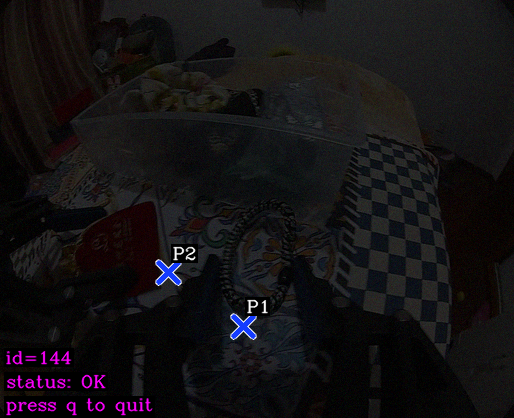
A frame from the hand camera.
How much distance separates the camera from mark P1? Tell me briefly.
I'd say 10.6 cm.
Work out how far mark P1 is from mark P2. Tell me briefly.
About 6.0 cm, straight-line.
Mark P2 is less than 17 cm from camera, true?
Yep
